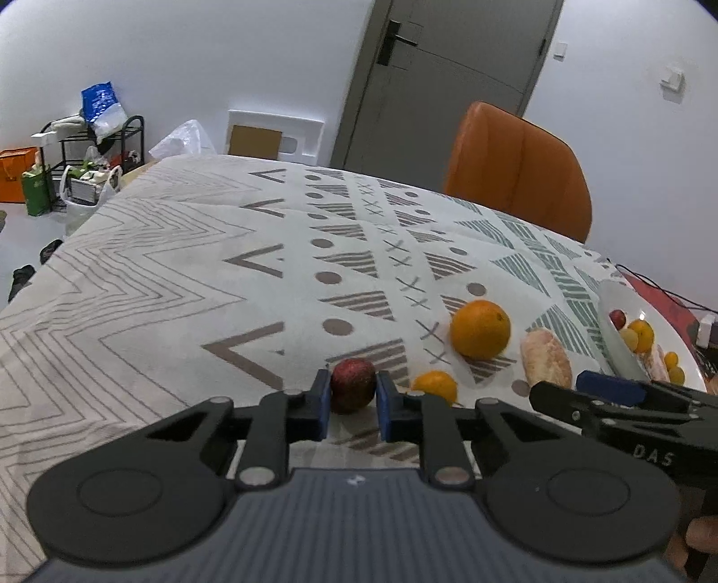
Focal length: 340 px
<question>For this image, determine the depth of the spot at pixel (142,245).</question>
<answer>210 millimetres</answer>
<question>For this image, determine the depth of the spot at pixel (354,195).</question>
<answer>353 millimetres</answer>
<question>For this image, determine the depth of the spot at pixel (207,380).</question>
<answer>148 millimetres</answer>
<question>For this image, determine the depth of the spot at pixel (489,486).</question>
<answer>54 millimetres</answer>
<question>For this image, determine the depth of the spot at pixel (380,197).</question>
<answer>369 millimetres</answer>
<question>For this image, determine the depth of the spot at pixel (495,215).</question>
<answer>437 millimetres</answer>
